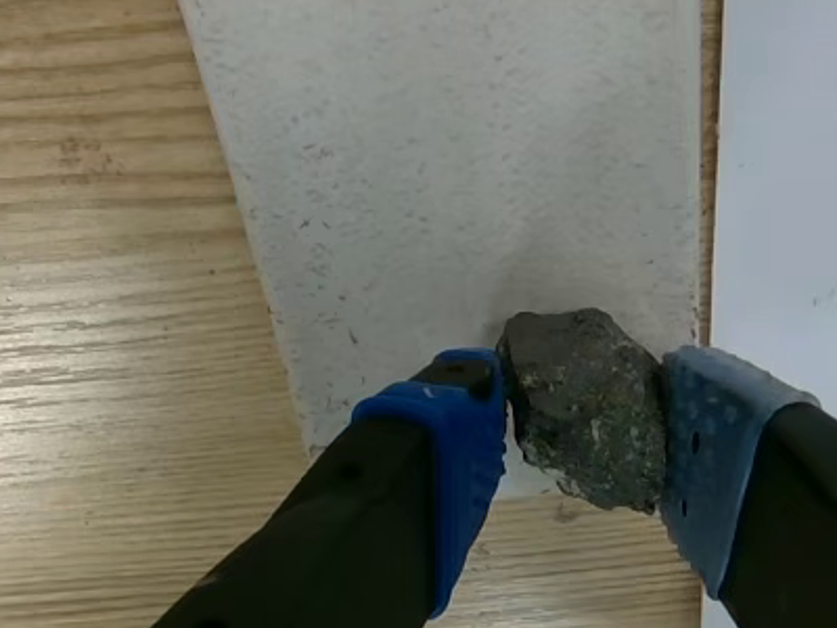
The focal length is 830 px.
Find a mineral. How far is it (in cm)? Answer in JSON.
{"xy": [582, 413], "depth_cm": 12.0}
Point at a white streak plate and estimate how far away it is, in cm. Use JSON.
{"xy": [461, 128], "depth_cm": 9.9}
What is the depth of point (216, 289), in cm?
12.3
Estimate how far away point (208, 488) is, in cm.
14.3
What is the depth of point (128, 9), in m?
0.10
